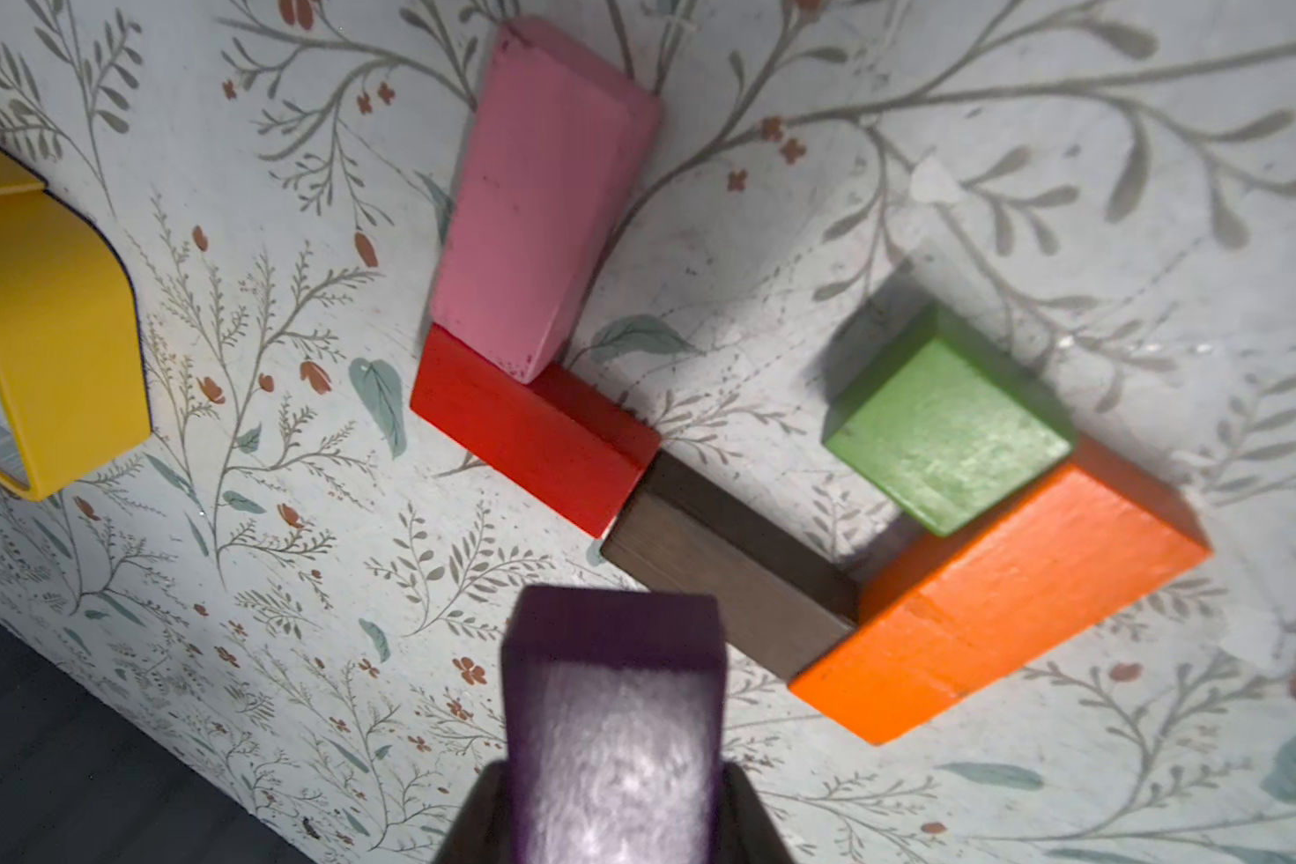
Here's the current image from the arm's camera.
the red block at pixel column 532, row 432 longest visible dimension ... 60 mm
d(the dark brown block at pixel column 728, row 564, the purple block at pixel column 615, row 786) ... 76 mm
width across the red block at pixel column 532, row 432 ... 31 mm
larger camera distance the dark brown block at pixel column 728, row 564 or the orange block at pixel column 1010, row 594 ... The dark brown block
